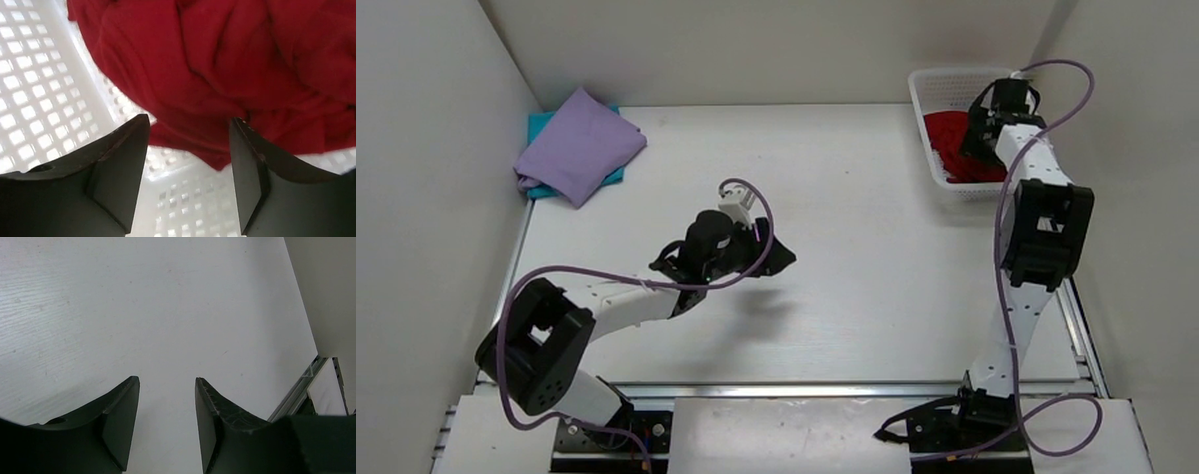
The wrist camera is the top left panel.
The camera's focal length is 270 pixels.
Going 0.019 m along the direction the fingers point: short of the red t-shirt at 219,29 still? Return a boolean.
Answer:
true
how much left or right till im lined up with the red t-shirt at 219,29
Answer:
right 0.017 m
